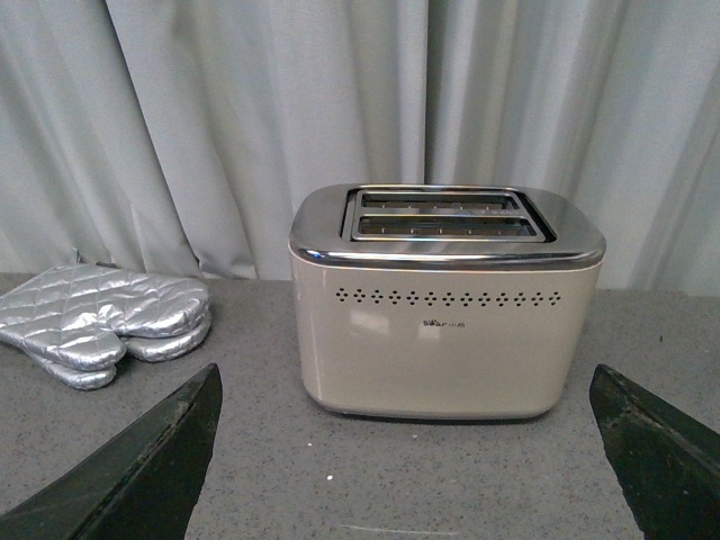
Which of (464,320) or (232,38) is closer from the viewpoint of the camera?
(464,320)

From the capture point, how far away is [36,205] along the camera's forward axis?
592 mm

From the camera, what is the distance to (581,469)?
1.222 feet

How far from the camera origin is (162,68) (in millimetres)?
475

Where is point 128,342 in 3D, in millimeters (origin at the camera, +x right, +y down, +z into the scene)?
(-253, 74, 486)

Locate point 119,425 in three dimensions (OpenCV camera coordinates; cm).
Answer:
(-22.5, 14.1, 41.6)

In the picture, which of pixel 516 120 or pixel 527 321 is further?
pixel 516 120

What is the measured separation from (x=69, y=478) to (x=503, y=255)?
0.298 m

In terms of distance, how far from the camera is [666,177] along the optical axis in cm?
52.7

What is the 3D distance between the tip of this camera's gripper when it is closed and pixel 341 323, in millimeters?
257

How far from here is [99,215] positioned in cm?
60.1

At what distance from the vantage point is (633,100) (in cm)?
52.1

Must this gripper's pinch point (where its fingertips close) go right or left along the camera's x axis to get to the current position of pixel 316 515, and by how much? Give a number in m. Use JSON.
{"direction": "left", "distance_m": 0.041}

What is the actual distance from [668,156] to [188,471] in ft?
1.996

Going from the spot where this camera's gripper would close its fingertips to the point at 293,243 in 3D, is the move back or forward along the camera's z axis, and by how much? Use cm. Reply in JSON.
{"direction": "forward", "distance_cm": 24.9}

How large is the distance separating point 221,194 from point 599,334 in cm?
49.3

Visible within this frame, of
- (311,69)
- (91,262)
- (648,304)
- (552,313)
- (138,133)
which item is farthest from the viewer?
(91,262)

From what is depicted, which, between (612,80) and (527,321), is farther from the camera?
(612,80)

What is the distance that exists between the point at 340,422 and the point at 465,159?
0.355m

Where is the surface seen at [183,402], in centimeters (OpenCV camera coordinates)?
(-3.3, 2.4, 8.3)

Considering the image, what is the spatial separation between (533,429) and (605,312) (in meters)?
0.240

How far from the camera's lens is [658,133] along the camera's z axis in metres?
0.511

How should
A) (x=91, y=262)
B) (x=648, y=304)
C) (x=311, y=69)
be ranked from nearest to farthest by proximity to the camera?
(x=311, y=69), (x=648, y=304), (x=91, y=262)

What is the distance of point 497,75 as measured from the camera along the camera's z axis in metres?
0.531

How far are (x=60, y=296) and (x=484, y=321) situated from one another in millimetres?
498

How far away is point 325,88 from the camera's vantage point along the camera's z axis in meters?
0.488

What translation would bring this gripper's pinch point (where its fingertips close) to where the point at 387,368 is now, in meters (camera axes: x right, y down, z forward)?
(0.015, 0.055, 0.275)
